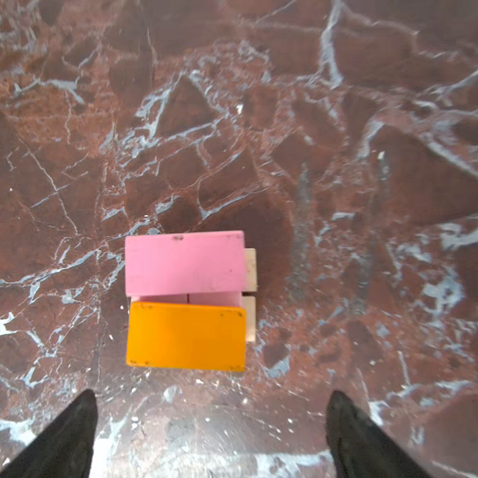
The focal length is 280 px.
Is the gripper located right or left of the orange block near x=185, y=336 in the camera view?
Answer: Right
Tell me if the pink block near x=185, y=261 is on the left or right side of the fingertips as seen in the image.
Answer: Left
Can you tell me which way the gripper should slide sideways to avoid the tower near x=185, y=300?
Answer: Right
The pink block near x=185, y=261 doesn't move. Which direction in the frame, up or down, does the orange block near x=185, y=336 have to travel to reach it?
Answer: Up
